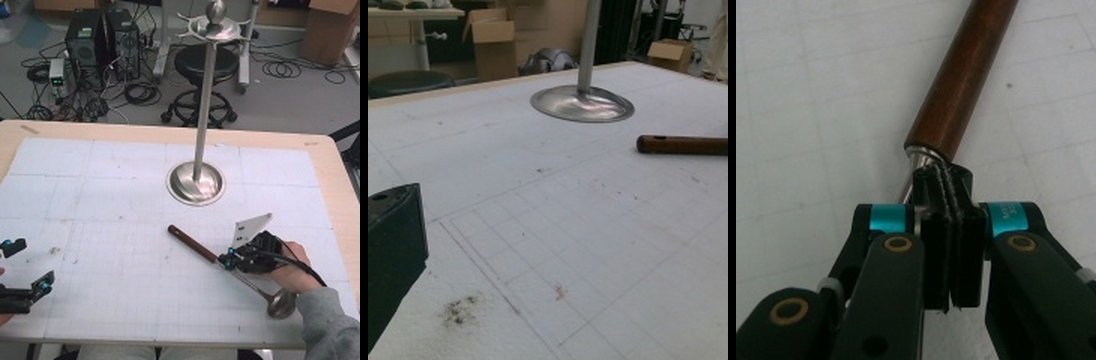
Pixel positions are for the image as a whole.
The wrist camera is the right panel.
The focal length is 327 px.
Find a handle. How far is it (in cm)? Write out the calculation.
Location: (963, 74)
Opposite edges: (942, 65), (983, 82)
Apparent size = √((983 − 942)² + (82 − 65)²) = 44 px
Actual size ≈ 1.4 cm
Depth = focal length × actual size ÷ apparent size = 327 × 1.4 ÷ 44 = 10.4 cm
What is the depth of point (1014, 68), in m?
0.132
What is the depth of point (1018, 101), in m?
0.127
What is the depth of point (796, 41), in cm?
13.3
